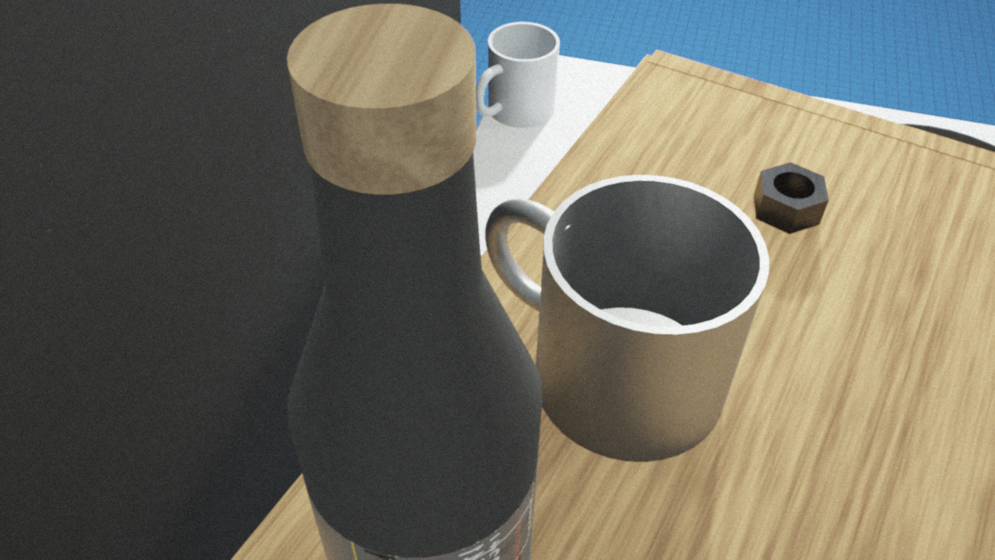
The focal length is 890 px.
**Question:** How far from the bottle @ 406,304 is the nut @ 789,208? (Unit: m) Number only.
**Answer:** 0.321

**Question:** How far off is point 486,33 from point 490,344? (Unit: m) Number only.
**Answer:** 2.233

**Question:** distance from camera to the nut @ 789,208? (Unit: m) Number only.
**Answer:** 0.438

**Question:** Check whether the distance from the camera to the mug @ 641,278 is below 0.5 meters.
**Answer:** Yes

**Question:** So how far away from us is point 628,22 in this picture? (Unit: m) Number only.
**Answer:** 2.358

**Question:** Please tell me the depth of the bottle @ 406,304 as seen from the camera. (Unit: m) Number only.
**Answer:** 0.164

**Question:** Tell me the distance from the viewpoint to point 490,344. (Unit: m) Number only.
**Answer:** 0.183

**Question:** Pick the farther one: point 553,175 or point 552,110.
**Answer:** point 552,110

